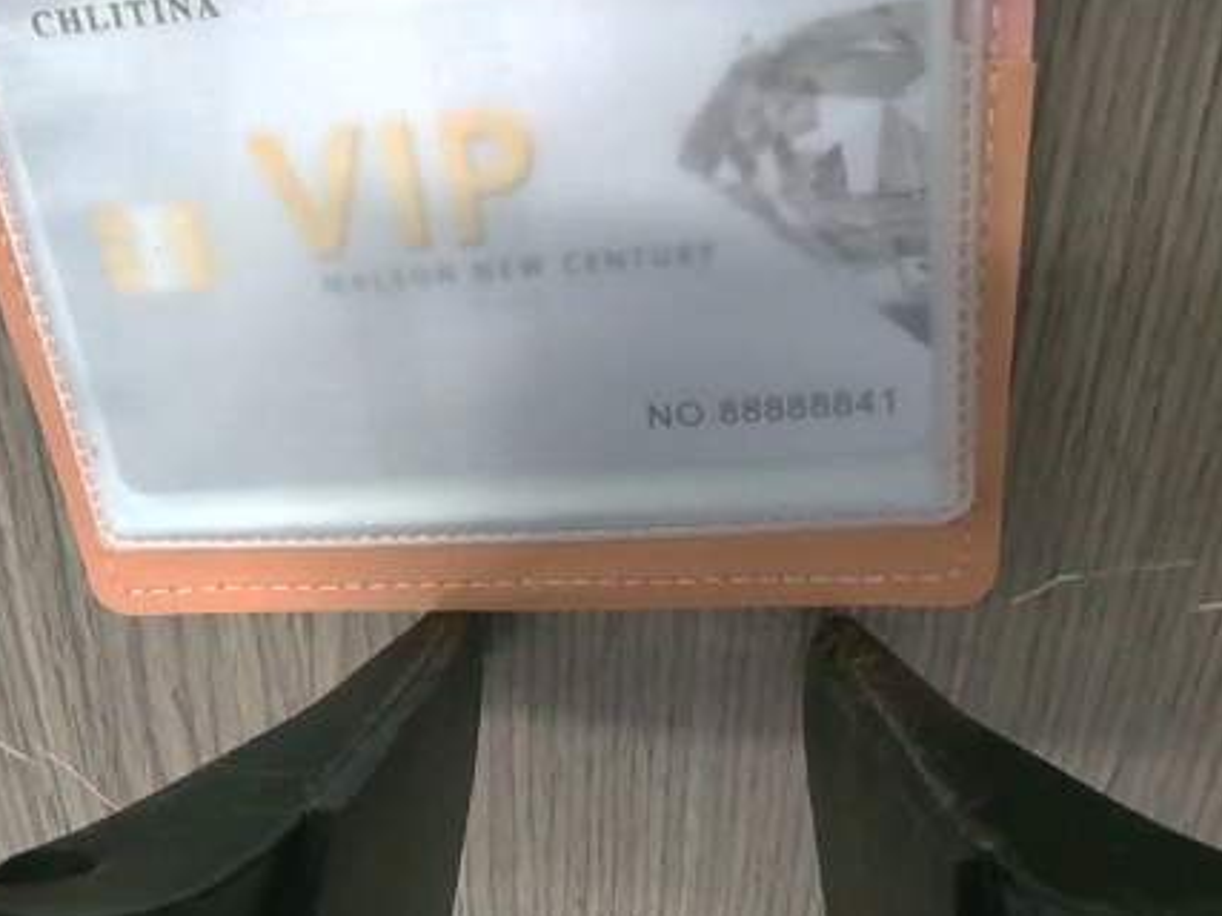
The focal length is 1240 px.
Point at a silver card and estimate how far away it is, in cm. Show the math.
Position in the image: (482, 167)
Opposite edges: (33, 286), (960, 177)
Size in the image = sqrt((960 - 33)^2 + (286 - 177)^2) = 933 px
Real size ≈ 9.2 cm
Depth = focal length * real size / size in the image = 1240 * 9.2 / 933 = 12.2 cm
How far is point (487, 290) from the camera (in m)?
0.120
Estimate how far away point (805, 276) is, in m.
0.117
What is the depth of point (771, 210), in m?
0.115
